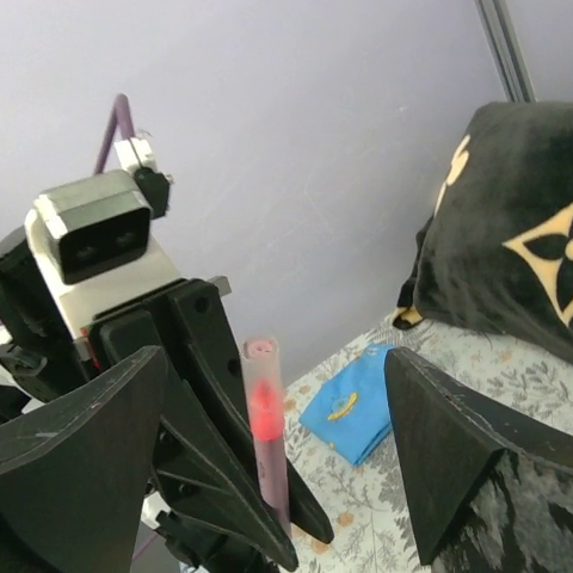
approach-axis distance from fingertips to the pink pen @ column 260, row 352 (mm) ... 7
the pink pen @ column 260, row 352 offset from gripper (L/R) (mm; count right as positive) ... -5
